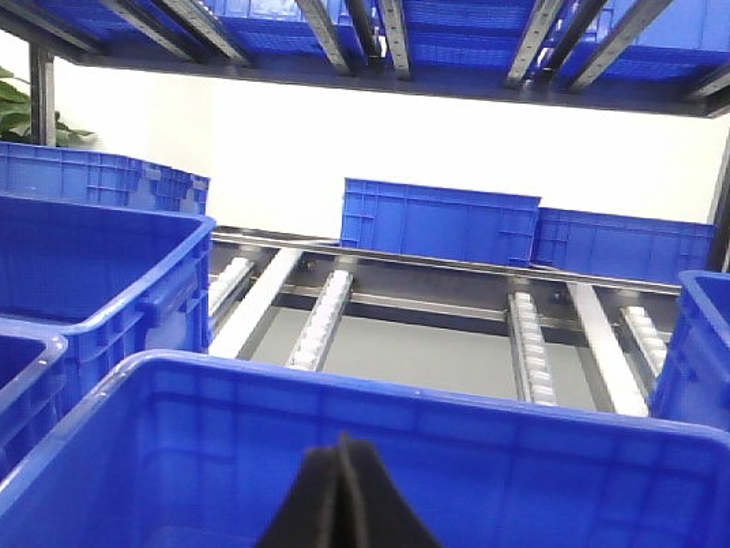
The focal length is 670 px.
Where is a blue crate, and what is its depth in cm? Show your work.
Location: (447, 224)
Edge pixels: (343, 213), (533, 232)
Size in the image = sqrt((533 - 343)**2 + (232 - 213)**2) = 191 px
Real size ~ 42.2 cm
Distance = focal length * real size / size in the image = 670 * 42.2 / 191 = 148.0 cm
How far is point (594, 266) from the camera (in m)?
1.802
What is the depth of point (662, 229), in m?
1.771
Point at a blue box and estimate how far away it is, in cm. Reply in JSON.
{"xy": [623, 525], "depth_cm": 48.4}
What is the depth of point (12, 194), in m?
0.844
